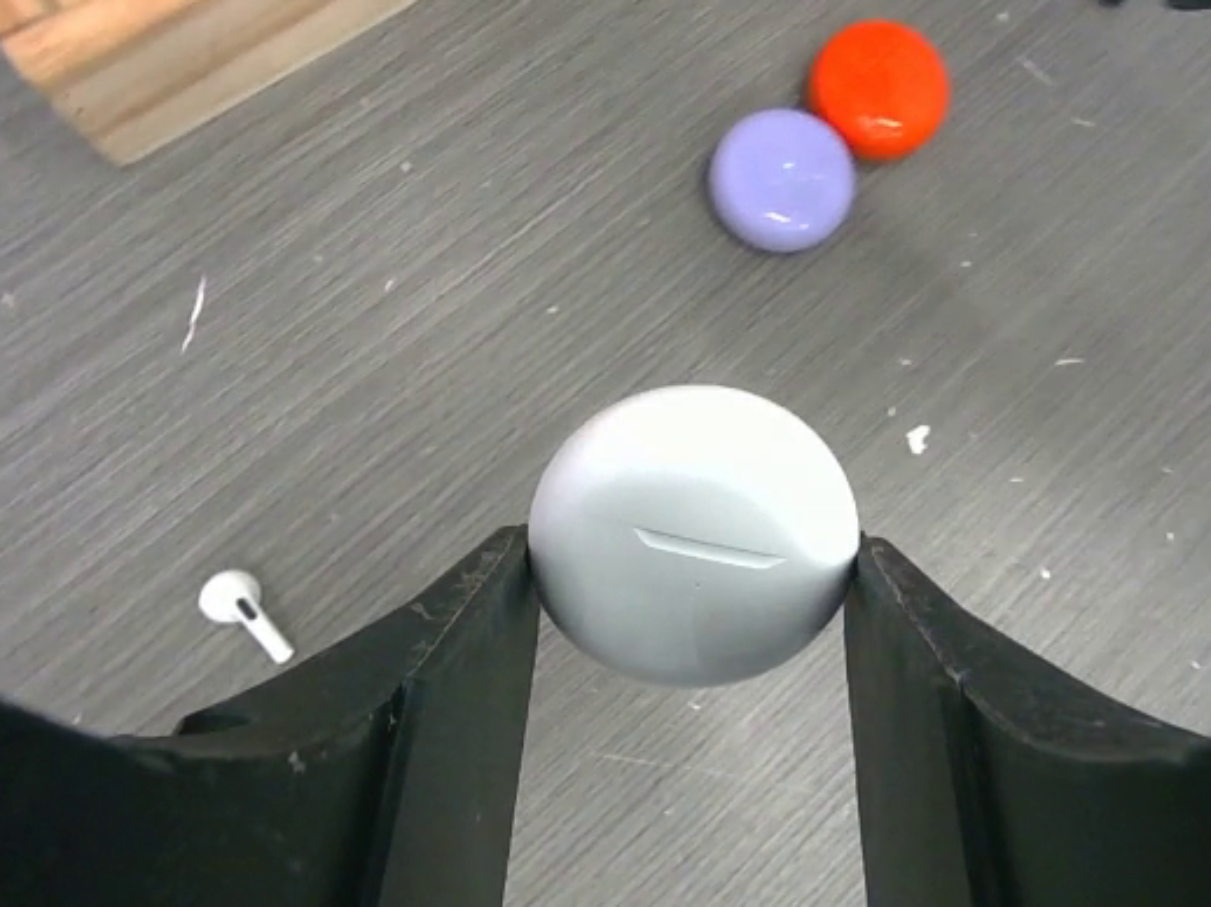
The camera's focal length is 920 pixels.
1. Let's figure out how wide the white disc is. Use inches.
Roughly 1.9 inches.
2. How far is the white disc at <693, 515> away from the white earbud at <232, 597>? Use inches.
Roughly 8.0 inches.
